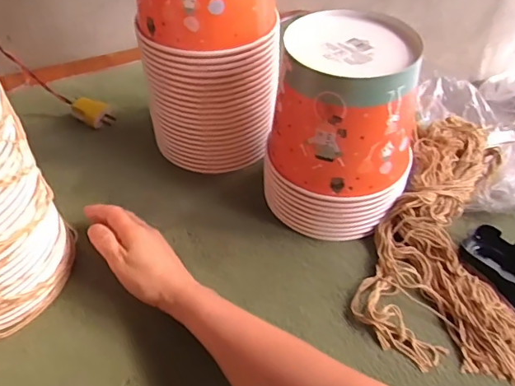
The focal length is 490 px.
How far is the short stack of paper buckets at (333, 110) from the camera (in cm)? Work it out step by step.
Endpoints: (353, 10), (330, 240)
Real size ≈ 25.0 cm
Size in the image = √((353 − 330)² + (240 − 10)²) = 231 px
Distance from the camera = focal length × real size ÷ size in the image = 490 × 25.0 ÷ 231 = 53.0 cm
